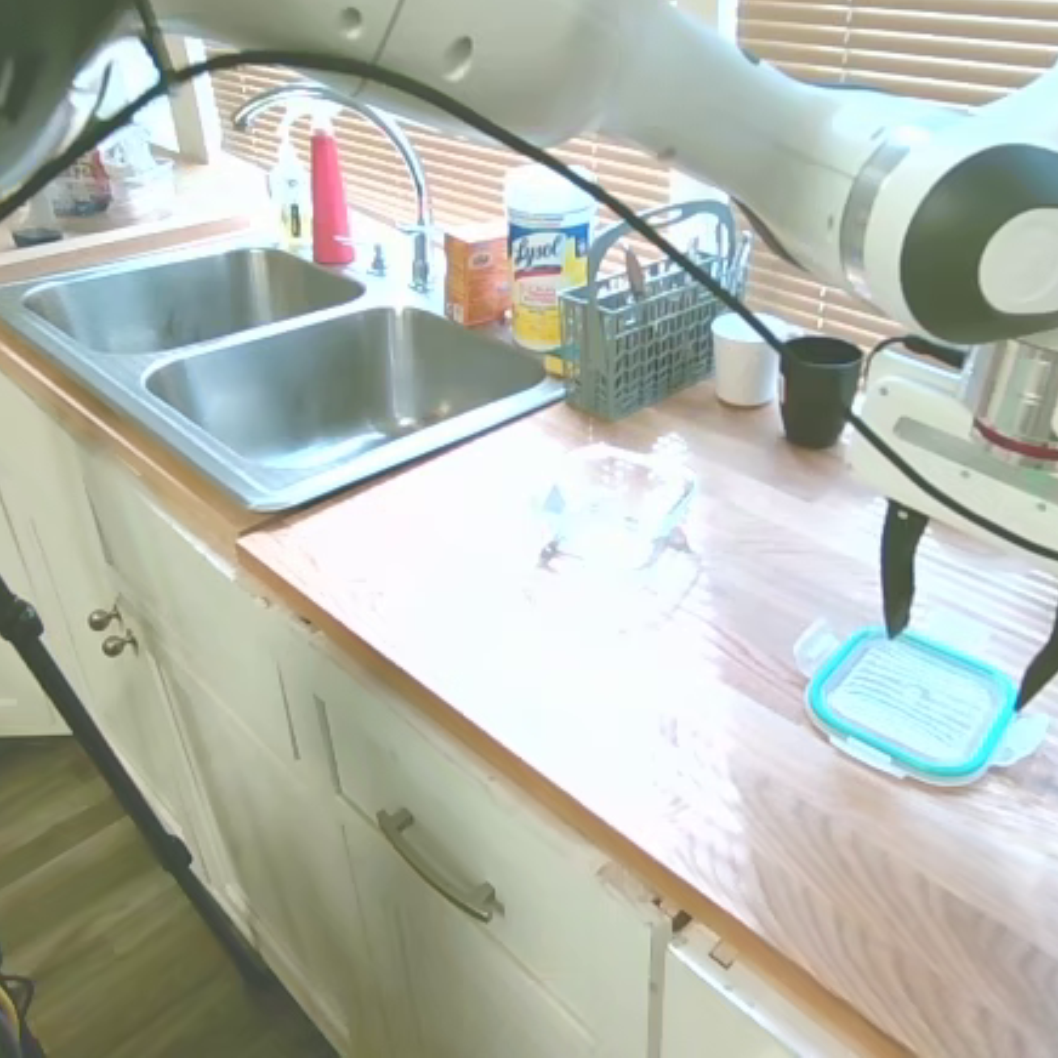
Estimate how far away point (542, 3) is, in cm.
27.5
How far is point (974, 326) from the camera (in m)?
0.397
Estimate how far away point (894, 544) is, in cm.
58.0
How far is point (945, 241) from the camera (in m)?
0.376
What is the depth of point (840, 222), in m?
0.421
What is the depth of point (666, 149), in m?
0.437
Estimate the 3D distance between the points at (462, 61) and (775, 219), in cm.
23.1
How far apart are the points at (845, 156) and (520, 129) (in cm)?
17.9
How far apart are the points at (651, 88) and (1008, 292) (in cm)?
17.4
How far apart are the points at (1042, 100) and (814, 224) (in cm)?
10.5
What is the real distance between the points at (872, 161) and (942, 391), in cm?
16.1
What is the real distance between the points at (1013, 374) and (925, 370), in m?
0.081
